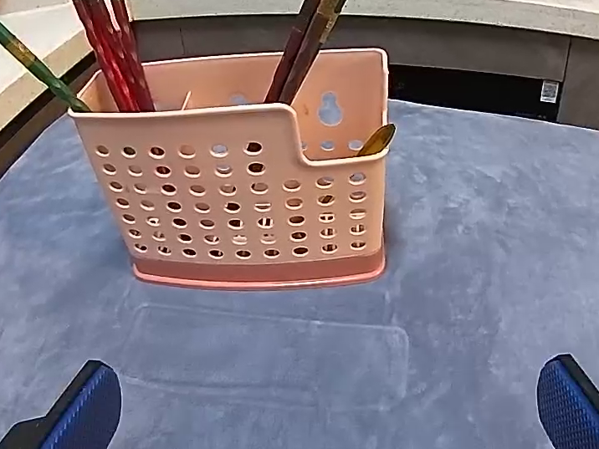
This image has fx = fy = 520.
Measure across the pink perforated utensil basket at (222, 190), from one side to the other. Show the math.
Real size ≈ 15.7 cm
Edge pixels: (226, 56), (238, 288)
Size in the image = √((238 − 226)² + (288 − 56)²) = 232 px
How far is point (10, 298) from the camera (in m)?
0.352
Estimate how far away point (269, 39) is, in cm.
74.5
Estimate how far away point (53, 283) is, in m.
0.363
